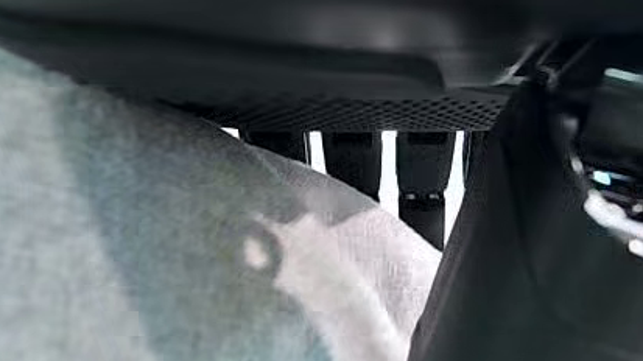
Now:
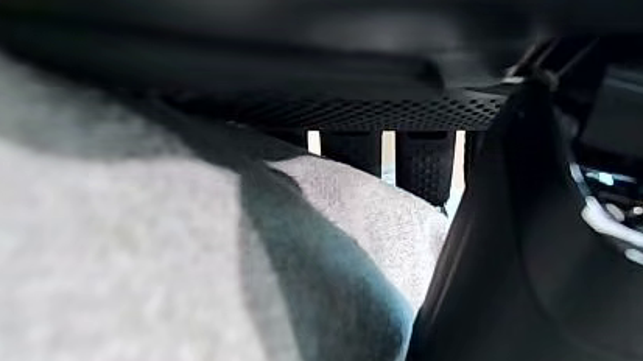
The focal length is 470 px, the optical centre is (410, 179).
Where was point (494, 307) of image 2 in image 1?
on the gripper
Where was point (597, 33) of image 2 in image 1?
on the gripper
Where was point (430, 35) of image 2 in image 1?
on the gripper
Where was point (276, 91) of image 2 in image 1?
on the gripper
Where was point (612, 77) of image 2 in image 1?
on the gripper
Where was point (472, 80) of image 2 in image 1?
on the gripper
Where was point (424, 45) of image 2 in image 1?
on the gripper
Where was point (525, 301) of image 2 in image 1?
on the gripper
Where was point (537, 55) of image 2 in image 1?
on the gripper
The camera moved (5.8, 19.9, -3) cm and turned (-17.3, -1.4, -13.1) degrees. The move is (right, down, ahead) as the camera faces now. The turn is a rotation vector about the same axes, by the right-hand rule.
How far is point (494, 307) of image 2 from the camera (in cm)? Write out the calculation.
Same point in image 1: it moves with the camera, so can't triangulate
Depth by eye: about 6.5 cm
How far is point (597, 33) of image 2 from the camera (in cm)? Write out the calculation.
Same point in image 1: it moves with the camera, so can't triangulate
Depth by eye: about 5.7 cm
